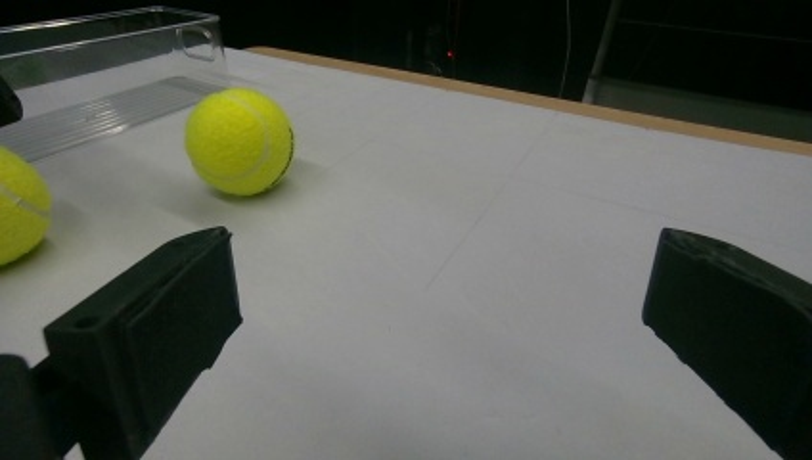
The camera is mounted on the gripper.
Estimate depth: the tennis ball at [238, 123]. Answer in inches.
I'd say 9 inches.

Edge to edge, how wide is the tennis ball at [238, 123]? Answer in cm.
The tennis ball at [238, 123]: about 6 centimeters.

